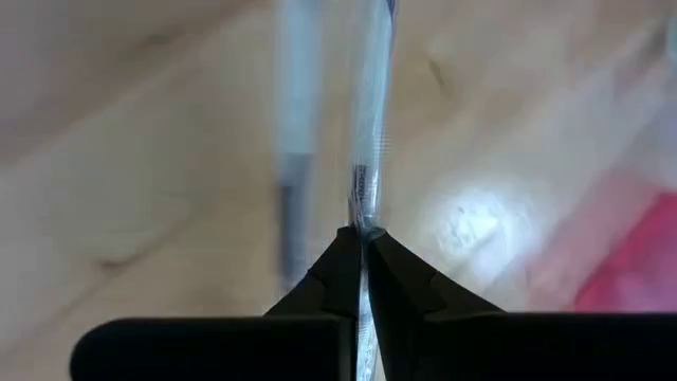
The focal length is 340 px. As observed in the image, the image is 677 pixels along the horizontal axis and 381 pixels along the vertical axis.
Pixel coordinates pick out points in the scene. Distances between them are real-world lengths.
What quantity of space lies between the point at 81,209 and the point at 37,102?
3.3 cm

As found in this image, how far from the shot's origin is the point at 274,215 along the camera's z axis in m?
0.142

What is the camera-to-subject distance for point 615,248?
328 millimetres

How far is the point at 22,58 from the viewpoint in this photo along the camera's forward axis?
0.091 m

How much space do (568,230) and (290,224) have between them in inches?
9.39

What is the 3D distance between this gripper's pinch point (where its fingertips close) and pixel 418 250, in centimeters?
9.0

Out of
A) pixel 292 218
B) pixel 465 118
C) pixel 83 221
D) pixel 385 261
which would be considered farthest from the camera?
pixel 465 118

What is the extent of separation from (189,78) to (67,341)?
9.9 centimetres

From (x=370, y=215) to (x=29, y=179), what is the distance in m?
0.101

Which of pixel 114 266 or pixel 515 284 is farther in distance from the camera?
pixel 515 284

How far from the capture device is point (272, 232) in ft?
0.471

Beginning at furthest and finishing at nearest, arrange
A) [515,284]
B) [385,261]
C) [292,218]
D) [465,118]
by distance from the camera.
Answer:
[515,284]
[465,118]
[292,218]
[385,261]

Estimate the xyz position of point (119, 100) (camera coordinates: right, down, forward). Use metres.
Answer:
(-0.066, -0.027, 0.104)

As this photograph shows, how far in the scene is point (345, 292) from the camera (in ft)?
0.218

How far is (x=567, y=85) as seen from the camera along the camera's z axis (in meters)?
0.212

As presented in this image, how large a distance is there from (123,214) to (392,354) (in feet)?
0.316

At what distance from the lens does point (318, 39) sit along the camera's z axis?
129 millimetres

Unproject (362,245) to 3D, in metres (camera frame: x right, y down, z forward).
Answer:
(0.007, 0.015, 0.094)

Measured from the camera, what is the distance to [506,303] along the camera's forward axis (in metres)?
0.257

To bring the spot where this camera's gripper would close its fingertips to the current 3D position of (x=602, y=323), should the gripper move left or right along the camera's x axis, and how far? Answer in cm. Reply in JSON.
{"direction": "right", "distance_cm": 1.7}

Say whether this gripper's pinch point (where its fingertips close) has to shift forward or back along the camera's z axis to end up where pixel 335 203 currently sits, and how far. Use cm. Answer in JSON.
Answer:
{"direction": "forward", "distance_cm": 4.6}

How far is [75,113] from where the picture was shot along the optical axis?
0.329 ft

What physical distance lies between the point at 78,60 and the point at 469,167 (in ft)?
0.576

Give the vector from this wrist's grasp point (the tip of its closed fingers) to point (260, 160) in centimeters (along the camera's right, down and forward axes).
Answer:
(-3.9, -3.0, 2.3)

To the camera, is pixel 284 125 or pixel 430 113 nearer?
pixel 284 125

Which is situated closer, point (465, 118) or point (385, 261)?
point (385, 261)

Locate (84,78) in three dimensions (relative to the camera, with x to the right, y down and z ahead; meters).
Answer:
(-0.073, -0.032, 0.099)
